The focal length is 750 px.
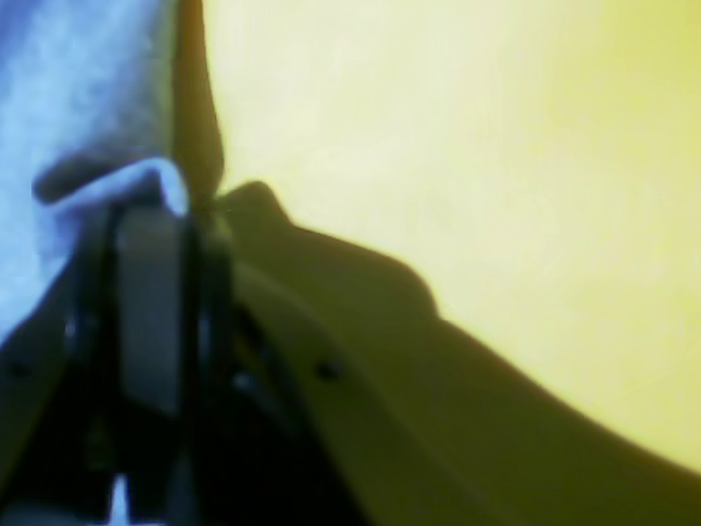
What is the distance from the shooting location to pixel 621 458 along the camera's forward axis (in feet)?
0.376

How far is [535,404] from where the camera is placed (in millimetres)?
119

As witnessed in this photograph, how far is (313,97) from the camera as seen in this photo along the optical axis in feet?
0.436

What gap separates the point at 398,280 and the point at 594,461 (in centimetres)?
3.8

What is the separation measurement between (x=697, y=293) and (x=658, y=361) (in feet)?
0.034

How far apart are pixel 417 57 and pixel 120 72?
5.1 centimetres

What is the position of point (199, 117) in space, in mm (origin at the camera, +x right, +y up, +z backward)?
(-28, 27, -137)

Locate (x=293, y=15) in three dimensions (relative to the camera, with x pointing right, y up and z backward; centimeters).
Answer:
(-1.1, 4.4, -13.6)

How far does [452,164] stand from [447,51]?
0.018 meters

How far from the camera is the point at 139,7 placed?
13.4cm

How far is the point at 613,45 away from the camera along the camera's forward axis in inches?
4.65

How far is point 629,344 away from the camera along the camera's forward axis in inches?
4.54

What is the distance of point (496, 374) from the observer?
121 millimetres

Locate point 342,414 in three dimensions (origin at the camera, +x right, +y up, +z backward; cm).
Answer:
(-0.1, -1.6, -8.0)

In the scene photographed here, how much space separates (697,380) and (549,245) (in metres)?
0.026

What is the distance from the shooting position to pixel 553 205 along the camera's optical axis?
120 millimetres

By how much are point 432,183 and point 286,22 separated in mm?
40

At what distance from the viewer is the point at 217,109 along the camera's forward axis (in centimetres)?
13.7
